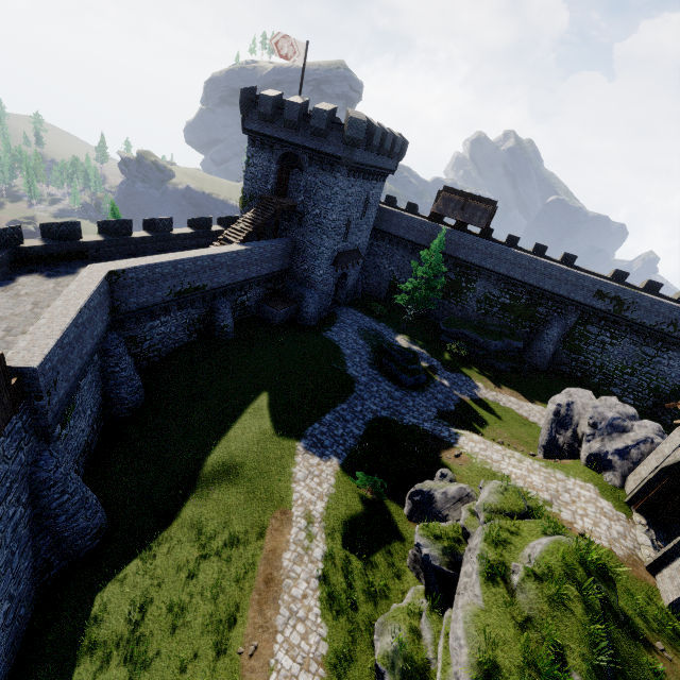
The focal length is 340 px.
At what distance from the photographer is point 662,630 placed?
35.8 feet

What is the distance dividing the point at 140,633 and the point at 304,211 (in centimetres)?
2772

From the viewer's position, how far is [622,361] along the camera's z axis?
34.2 metres

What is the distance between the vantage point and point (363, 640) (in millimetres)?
12086

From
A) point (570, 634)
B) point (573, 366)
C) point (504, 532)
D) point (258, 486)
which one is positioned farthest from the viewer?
point (573, 366)

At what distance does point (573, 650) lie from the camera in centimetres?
866

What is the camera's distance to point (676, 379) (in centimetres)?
3272

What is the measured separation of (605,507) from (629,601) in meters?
4.52

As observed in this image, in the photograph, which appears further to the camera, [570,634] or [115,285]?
[115,285]

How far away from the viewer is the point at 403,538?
15734mm

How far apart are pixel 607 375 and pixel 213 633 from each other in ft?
132

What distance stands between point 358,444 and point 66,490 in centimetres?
1358

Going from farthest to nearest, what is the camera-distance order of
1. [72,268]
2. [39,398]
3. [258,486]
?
[72,268] > [258,486] > [39,398]

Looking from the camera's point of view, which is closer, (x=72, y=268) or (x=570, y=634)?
(x=570, y=634)

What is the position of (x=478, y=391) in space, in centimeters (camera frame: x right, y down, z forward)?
(1192, 443, 2923)

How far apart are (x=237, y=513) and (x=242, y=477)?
71.3 inches

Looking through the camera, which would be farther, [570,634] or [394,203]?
[394,203]

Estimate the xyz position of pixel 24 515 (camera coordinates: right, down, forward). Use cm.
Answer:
(-1066, 595, 1150)

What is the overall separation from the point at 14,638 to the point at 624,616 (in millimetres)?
20094

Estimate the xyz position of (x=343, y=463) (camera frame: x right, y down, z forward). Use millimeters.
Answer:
(204, 6792, 18656)

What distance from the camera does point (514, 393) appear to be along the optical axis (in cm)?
3058

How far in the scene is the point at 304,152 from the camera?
27.6 meters

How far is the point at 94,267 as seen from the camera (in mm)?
16953
